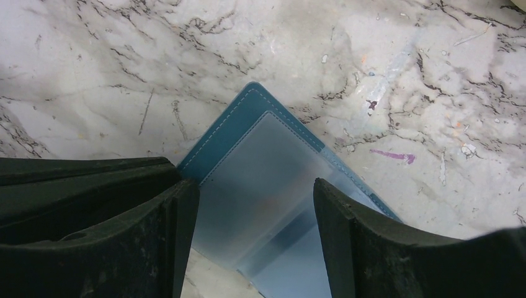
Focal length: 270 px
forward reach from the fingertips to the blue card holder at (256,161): 12 mm
